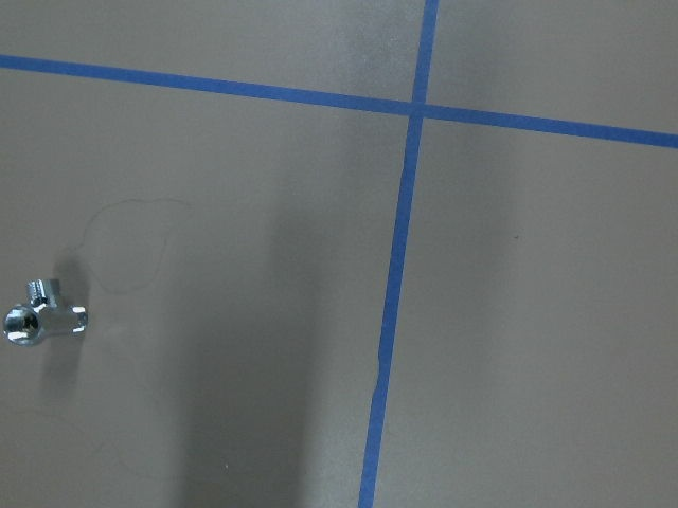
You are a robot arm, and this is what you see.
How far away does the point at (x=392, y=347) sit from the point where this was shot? Roughly 35 cm
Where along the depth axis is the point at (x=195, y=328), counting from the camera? Roughly 35 cm
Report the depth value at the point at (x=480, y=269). Roughly 35 cm
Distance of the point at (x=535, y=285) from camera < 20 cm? No
